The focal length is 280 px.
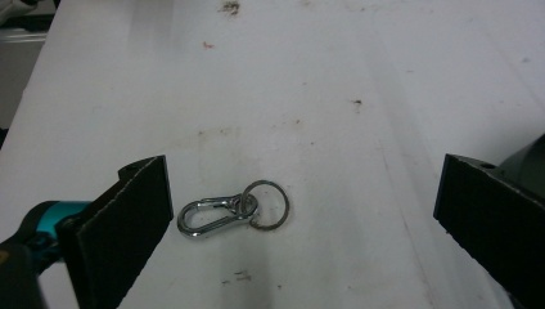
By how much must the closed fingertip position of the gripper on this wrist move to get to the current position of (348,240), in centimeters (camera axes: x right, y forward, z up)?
(3.6, 5.1, -4.4)

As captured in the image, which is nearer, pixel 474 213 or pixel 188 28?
pixel 474 213

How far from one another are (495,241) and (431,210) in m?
0.111

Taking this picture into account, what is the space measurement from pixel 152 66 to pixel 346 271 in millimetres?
212

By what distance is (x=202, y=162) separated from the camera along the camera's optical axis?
18.8cm

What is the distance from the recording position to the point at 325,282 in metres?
0.153

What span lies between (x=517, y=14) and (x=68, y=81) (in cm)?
40.6

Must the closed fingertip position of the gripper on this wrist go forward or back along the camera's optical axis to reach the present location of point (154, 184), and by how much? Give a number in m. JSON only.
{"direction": "back", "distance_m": 0.032}

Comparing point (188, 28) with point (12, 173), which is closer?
point (12, 173)

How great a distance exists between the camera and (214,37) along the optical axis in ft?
0.813

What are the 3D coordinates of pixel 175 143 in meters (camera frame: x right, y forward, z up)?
(-0.068, 0.196, 0.007)

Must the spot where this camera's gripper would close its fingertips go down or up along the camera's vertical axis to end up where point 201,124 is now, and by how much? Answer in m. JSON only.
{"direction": "up", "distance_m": 0.028}

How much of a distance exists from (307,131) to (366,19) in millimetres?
140

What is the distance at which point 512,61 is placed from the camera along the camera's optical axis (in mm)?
234

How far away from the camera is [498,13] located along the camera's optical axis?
0.265m

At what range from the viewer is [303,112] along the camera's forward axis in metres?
0.208

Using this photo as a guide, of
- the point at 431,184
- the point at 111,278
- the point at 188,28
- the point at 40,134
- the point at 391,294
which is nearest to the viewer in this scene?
the point at 111,278

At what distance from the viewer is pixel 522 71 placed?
0.229 meters

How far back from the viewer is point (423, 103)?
8.36 inches

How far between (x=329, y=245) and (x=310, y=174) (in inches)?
1.80

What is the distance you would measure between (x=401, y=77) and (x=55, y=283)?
0.886 feet

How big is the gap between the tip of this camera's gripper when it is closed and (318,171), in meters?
0.076

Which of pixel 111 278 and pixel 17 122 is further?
pixel 17 122

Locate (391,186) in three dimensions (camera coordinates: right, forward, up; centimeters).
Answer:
(7.7, 18.0, -2.1)

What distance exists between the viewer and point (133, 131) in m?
0.201

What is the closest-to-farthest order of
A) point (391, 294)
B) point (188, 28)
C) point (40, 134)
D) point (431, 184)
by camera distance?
point (391, 294), point (431, 184), point (40, 134), point (188, 28)

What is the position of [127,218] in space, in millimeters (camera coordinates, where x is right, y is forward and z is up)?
(-36, 68, -16)
